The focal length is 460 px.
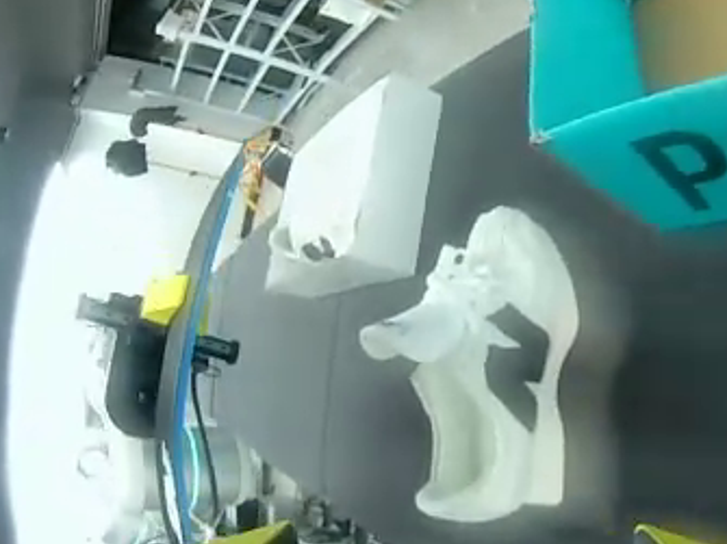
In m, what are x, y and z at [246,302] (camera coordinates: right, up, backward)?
(-0.387, -0.087, -1.480)

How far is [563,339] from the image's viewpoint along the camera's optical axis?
36.2 centimetres

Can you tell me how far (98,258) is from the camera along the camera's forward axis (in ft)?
13.841

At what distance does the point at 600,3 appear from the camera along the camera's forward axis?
0.339 meters

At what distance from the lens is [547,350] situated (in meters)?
0.359

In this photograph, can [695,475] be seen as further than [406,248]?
No

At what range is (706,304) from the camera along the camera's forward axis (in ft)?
0.862

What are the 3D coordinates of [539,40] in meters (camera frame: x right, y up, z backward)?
(0.108, 0.168, -0.274)

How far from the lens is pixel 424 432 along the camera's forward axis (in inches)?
20.61

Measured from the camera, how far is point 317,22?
408.7 centimetres

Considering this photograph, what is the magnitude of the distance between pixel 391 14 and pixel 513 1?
4.721ft

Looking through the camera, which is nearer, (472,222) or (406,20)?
(472,222)

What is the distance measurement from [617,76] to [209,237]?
1.099 ft

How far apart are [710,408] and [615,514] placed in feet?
0.386

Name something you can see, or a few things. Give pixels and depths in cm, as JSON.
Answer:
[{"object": "shoe", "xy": [487, 363], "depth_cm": 34.1}]

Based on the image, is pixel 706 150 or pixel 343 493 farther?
pixel 343 493

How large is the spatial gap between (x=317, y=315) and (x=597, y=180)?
0.677 meters

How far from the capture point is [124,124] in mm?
4531
